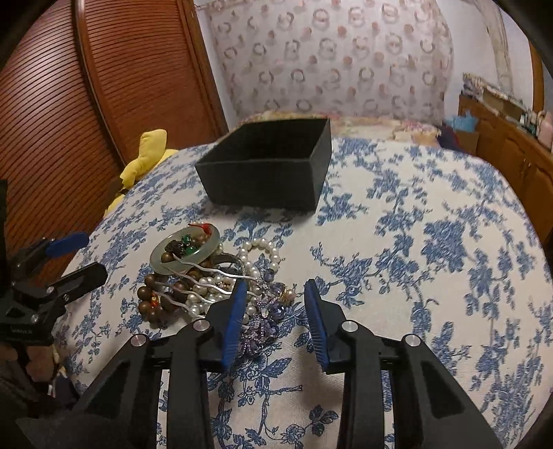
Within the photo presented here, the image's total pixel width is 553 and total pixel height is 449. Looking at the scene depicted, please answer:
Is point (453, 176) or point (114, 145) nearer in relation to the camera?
point (453, 176)

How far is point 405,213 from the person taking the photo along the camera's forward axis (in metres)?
0.181

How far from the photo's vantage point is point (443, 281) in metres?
0.125

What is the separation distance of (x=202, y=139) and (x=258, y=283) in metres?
1.290

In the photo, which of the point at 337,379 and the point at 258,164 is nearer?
the point at 337,379

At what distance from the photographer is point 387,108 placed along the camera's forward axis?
5.084 feet

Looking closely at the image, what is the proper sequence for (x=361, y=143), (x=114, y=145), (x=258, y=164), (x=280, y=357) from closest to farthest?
(x=280, y=357)
(x=258, y=164)
(x=361, y=143)
(x=114, y=145)

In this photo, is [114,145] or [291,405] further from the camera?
[114,145]

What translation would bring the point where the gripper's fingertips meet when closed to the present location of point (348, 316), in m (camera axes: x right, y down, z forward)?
(0.048, 0.019, 0.001)

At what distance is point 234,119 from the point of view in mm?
2145

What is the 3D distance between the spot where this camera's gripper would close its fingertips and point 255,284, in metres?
0.027

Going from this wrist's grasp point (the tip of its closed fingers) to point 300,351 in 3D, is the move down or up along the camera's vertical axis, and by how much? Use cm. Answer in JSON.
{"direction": "down", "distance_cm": 3.9}

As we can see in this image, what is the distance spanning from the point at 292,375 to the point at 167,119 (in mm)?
1190

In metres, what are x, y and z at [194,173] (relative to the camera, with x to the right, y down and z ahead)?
(-0.136, -0.100, 0.332)

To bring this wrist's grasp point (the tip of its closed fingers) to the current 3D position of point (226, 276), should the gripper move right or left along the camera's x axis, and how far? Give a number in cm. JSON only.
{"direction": "left", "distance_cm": 3.7}

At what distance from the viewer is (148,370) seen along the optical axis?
2.10 inches

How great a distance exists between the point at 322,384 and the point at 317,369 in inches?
0.44

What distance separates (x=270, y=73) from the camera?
165.5 centimetres

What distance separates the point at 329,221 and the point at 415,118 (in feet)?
6.935

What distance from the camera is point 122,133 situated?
26.34 inches

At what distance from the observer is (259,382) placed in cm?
11.0

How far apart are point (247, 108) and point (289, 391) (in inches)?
95.02

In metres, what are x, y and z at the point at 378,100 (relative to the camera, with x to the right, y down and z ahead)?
(0.958, -1.234, 1.532)

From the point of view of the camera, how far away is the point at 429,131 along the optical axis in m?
0.905

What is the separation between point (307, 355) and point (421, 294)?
0.307ft

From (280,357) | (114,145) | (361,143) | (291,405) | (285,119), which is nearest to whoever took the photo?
(291,405)

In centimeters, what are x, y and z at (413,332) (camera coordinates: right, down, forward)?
(9.2, 6.6, 10.9)
